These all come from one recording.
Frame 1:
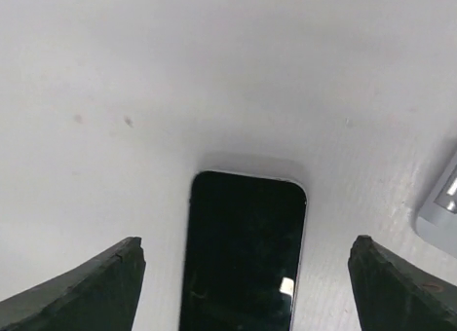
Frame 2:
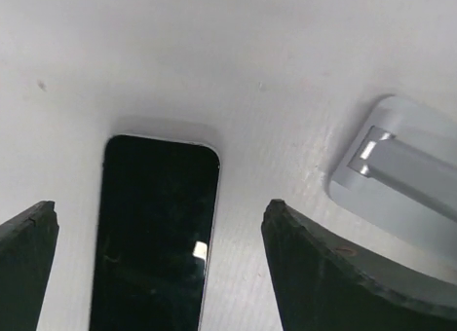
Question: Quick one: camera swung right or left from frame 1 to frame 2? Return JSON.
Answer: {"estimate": "right"}

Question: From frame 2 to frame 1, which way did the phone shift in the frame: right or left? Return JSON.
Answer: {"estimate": "right"}

